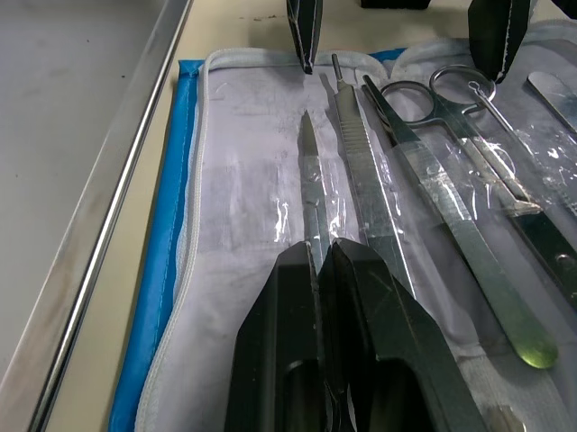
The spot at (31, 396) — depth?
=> ~8.9 centimeters
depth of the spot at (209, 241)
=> ~10.8 centimeters
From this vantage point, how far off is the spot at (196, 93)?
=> ~15.0 centimeters
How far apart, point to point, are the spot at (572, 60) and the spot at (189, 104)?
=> ~16.5 centimeters
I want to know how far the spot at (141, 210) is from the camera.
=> ~12.5 centimeters
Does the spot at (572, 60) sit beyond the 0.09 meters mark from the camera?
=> yes
